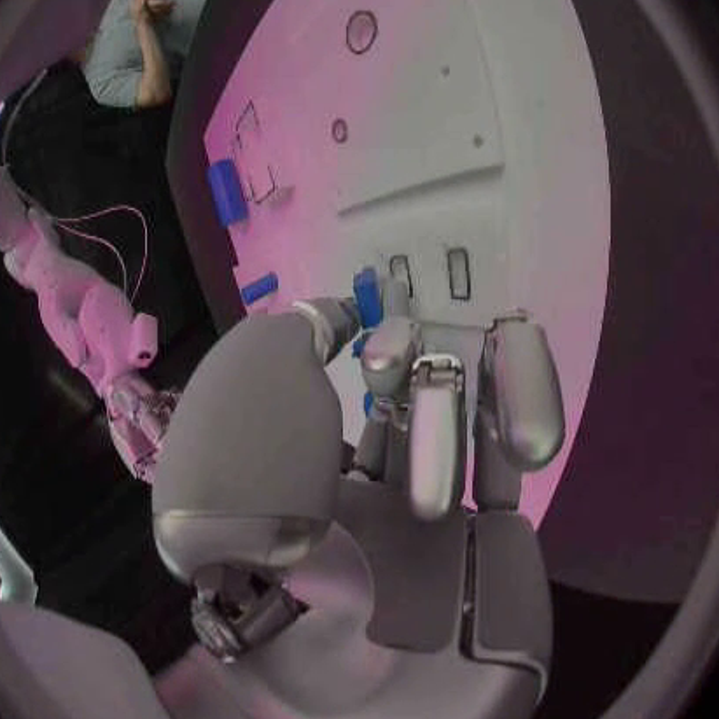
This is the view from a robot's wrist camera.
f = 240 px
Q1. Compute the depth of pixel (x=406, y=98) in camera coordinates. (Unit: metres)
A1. 0.09

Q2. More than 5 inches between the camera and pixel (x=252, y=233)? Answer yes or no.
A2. Yes.

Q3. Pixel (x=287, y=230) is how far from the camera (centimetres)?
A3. 20

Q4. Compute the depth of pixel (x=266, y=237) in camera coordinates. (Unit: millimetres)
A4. 221

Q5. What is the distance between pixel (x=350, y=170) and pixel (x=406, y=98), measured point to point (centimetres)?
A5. 5

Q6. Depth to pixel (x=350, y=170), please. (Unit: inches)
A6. 5

